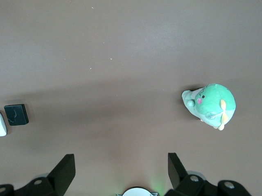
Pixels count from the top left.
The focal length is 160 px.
Prompt: Operator check: the green plush dinosaur @ 210,104 left or right of TCP?
Response: Right.

Prompt: The green plush dinosaur @ 210,104: still ahead of the fingertips after they advance 300 mm in the direction they face?
Response: No.

